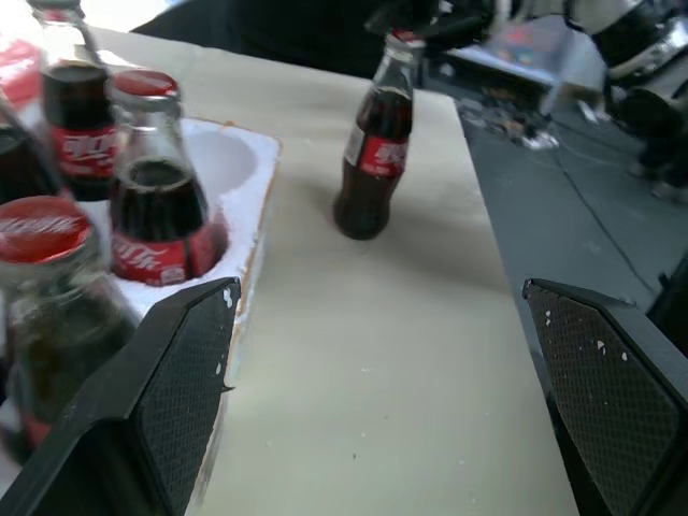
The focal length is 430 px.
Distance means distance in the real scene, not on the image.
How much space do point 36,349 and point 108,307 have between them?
2.2 cm

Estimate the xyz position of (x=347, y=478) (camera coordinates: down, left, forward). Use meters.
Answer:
(0.129, -0.002, 0.248)

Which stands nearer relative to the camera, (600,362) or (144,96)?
(600,362)

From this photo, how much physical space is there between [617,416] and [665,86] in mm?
386

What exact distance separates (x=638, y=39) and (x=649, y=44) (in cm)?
1.0

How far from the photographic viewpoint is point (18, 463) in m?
0.15

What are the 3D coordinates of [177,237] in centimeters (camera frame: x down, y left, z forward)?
(-1.1, 8.2, 20.9)

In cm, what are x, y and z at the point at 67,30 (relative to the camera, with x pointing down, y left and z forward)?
(-12.7, 15.3, 23.2)

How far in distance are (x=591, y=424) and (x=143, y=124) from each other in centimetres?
18.5

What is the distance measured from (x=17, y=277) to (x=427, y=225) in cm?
36.7

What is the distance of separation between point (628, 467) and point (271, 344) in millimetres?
251

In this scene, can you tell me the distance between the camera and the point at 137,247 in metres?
0.20

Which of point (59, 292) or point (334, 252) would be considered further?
point (334, 252)

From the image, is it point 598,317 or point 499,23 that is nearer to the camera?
point 598,317

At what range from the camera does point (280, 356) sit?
292mm

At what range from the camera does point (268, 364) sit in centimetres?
28.6

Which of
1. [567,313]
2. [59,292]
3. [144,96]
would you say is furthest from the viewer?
[144,96]

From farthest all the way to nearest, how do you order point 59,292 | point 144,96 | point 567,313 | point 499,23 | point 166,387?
point 499,23, point 144,96, point 59,292, point 567,313, point 166,387

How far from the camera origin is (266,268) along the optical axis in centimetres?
34.7

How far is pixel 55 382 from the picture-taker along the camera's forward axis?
13.2 cm

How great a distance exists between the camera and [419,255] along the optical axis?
15.72 inches

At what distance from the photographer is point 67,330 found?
12.5cm

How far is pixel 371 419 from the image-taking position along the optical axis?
27.6cm
